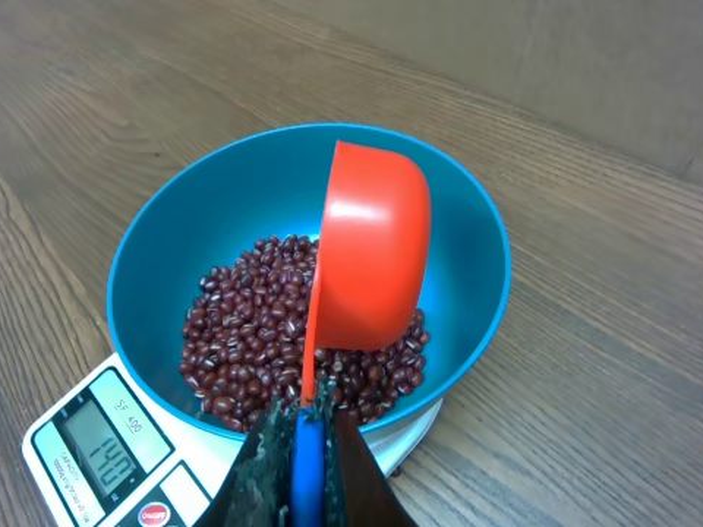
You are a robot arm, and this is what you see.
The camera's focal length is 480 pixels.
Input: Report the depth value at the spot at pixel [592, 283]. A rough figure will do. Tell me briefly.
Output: Its depth is about 31 cm.
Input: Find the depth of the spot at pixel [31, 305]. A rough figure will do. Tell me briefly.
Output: Looks like 32 cm.
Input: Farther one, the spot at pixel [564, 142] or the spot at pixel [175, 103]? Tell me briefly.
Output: My answer is the spot at pixel [175, 103].
